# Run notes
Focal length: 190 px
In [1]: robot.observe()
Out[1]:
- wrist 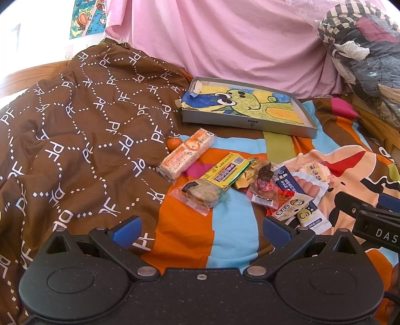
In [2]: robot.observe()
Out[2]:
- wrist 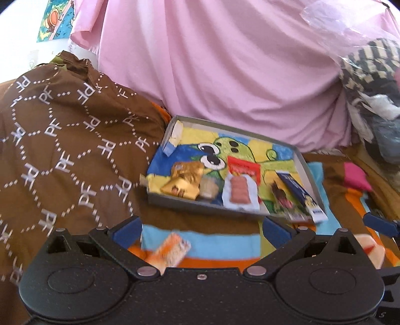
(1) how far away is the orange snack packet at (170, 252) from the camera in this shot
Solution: 9 inches
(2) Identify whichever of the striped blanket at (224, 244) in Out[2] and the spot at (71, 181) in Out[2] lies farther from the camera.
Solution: the striped blanket at (224, 244) in Out[2]
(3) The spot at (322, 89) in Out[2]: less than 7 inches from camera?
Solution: nope
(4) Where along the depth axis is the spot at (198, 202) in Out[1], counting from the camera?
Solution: 10 inches
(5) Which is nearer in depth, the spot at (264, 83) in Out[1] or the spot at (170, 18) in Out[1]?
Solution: the spot at (170, 18) in Out[1]
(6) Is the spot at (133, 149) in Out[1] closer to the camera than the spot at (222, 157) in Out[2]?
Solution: yep
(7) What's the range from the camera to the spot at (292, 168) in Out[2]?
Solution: 18 inches
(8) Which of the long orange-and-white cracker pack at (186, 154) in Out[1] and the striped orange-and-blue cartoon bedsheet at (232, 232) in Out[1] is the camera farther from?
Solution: the long orange-and-white cracker pack
